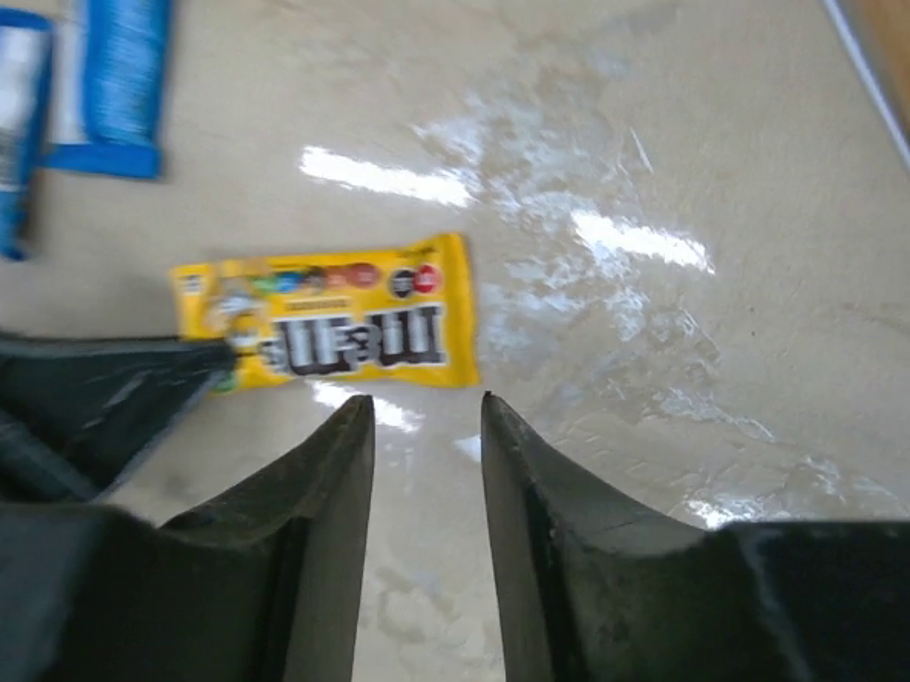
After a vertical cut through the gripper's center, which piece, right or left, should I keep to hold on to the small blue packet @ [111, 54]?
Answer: left
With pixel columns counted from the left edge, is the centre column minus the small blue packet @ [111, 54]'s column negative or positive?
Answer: positive
